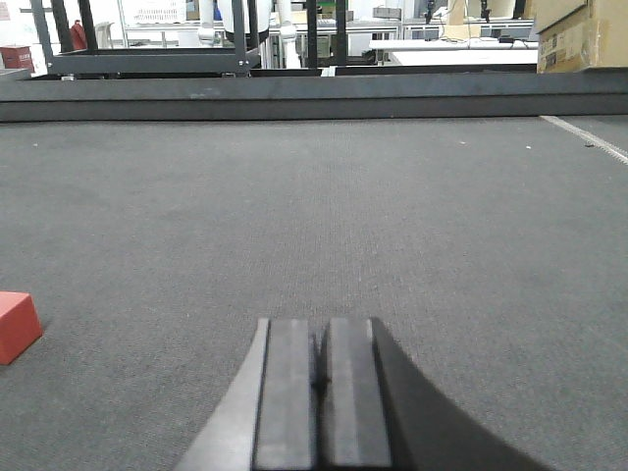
For this image, determine the depth of the brown cardboard box @ (579, 33).
87.5 centimeters

Which is the more distant of the spot at pixel (412, 104) and the spot at pixel (355, 418)?
the spot at pixel (412, 104)

In terms of distance to the camera, which is greater: the spot at pixel (296, 189) or the spot at pixel (193, 136)?
the spot at pixel (193, 136)

Estimate how far from the lens the spot at pixel (209, 94) is.
92.9 centimeters

